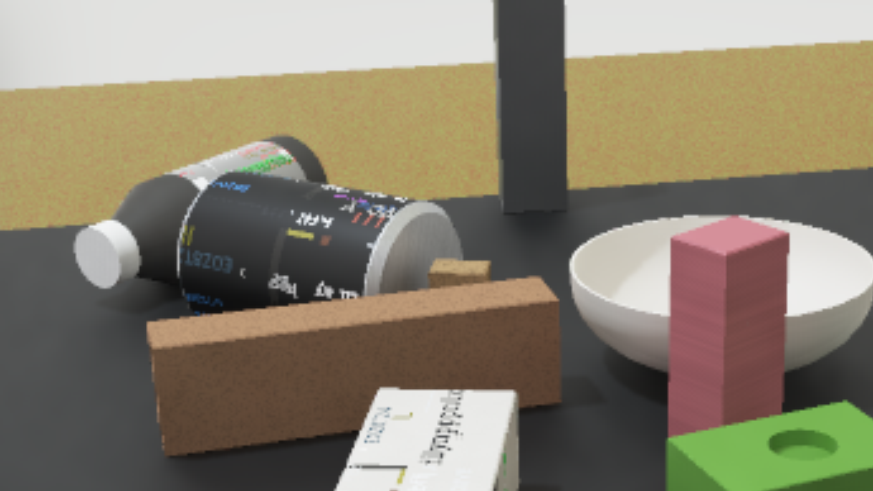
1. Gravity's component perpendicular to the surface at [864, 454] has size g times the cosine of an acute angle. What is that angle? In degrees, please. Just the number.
1
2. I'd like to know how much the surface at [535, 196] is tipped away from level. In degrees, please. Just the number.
90
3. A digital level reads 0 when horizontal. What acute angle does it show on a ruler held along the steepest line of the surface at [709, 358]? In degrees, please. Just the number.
90
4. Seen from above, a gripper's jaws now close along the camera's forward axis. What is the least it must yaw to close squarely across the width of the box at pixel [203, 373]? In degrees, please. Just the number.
13
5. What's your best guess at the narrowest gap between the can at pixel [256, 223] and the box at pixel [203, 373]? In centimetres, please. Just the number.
0.7
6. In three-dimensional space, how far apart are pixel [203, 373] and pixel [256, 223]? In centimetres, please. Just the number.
10.1
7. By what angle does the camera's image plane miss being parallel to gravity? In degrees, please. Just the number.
19
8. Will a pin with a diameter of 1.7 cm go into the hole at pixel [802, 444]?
yes
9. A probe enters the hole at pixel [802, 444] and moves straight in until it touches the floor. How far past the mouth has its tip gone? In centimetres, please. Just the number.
0.6
